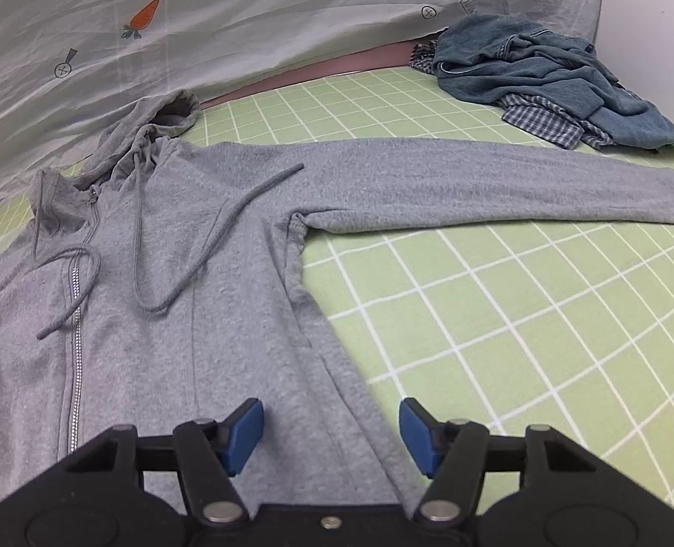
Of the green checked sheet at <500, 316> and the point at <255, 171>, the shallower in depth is the green checked sheet at <500, 316>.
